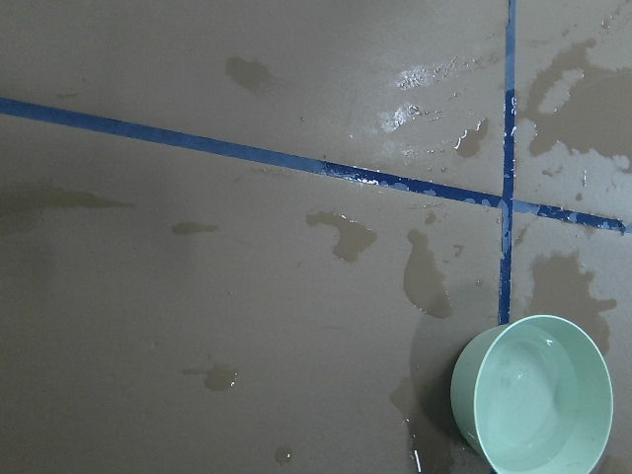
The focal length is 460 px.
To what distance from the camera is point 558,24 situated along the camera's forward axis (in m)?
0.414

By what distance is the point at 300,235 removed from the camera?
0.319 meters

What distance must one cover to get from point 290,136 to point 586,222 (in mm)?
269

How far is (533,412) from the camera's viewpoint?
0.354 m

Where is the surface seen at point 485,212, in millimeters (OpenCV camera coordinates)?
(135, -22, 368)

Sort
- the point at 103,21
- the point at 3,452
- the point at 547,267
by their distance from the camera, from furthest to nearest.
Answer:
the point at 547,267
the point at 103,21
the point at 3,452

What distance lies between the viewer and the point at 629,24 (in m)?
0.443

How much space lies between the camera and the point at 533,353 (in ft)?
1.172

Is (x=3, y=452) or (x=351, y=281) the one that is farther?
(x=351, y=281)

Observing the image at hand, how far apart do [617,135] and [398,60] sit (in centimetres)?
22.7

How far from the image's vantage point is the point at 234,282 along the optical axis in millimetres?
302

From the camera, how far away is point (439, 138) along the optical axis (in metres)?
0.362

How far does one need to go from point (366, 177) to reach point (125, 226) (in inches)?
6.64

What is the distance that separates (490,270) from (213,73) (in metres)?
0.254

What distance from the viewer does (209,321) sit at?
11.59 inches

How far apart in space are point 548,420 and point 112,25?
42.1cm

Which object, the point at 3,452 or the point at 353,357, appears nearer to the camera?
the point at 3,452

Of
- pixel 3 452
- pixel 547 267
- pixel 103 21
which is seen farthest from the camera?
pixel 547 267

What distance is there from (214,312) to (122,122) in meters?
0.133

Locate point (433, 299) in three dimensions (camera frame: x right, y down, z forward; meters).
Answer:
(0.088, 0.045, 0.346)

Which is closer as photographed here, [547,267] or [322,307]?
[322,307]

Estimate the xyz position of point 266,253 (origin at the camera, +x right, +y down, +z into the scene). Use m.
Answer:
(-0.034, 0.009, 0.310)

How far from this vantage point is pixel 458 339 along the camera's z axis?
0.349m
